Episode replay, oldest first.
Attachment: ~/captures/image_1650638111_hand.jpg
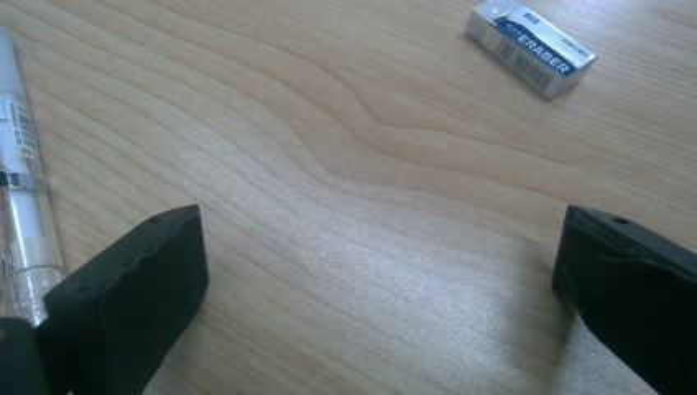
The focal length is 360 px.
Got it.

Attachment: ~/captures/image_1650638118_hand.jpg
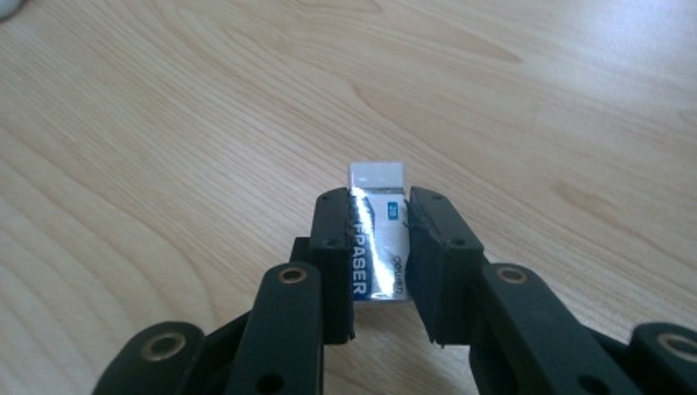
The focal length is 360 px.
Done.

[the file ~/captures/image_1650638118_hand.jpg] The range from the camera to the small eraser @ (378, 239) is 9.7 cm.
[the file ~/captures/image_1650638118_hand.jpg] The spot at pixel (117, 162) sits 15.1 cm from the camera.
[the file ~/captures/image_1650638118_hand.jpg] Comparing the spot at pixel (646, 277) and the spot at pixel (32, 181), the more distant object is the spot at pixel (32, 181).
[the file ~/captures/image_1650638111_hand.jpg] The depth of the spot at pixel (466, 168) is 11.1 cm.
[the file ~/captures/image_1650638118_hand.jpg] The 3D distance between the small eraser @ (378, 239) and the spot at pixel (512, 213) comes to 6.0 cm.
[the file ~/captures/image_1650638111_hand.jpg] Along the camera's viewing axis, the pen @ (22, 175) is 10.0 cm out.
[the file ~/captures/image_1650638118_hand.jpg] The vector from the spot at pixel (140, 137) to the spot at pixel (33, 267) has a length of 6.3 cm.
